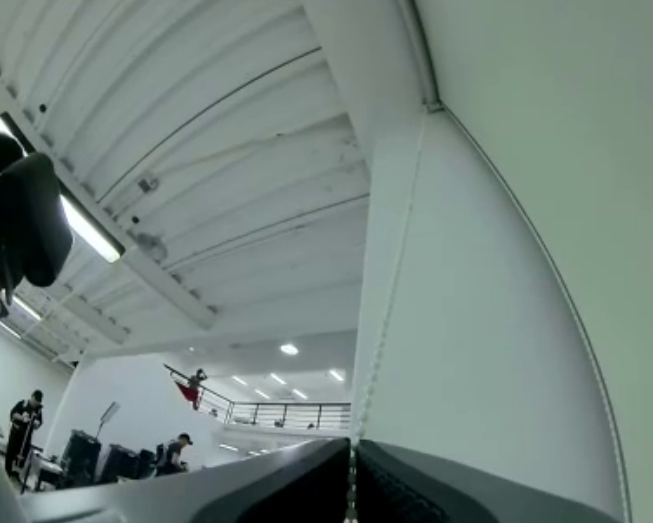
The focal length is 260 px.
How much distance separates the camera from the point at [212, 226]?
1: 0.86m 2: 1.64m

2

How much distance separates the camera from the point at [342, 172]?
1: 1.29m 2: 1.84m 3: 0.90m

1

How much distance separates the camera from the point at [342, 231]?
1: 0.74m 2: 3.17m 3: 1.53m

3

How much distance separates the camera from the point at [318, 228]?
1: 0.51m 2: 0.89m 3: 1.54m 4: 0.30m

3

